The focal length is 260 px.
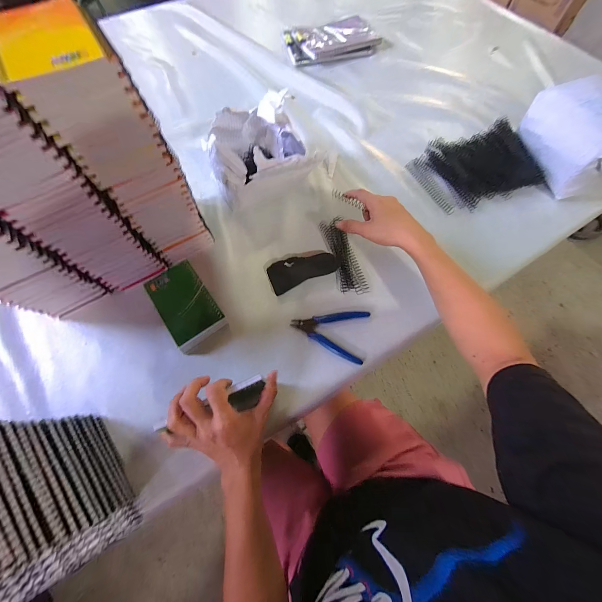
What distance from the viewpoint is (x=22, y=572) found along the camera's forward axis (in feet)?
0.60

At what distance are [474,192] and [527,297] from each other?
1.11m

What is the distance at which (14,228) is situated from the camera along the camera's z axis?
0.29m

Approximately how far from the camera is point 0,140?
230 mm

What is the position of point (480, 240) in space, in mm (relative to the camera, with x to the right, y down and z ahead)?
(339, -114, 485)

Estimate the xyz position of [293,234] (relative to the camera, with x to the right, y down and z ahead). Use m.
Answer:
(-0.015, -0.129, 0.495)

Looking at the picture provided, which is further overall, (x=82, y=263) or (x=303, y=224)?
(x=303, y=224)

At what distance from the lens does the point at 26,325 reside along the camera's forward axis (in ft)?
1.31

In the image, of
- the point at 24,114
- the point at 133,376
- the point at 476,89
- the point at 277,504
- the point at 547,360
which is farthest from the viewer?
the point at 547,360

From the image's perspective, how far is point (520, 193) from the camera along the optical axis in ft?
1.62

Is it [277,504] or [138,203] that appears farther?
[277,504]

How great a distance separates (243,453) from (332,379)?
0.16 metres

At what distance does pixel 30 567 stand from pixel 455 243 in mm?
651

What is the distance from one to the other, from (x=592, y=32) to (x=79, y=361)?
1.81 m

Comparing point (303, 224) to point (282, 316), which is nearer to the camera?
point (282, 316)

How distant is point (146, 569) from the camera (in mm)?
889

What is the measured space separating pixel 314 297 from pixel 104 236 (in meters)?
0.31

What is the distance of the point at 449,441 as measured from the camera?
1.03m

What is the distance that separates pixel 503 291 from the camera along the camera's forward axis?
1.27m

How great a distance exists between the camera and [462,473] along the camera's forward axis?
0.43 metres

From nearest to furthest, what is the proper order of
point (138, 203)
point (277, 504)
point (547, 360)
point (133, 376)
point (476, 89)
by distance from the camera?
point (138, 203)
point (133, 376)
point (277, 504)
point (476, 89)
point (547, 360)

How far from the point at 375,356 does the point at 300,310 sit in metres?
0.14

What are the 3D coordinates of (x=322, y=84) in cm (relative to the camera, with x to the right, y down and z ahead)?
(5.5, -55.2, 65.4)
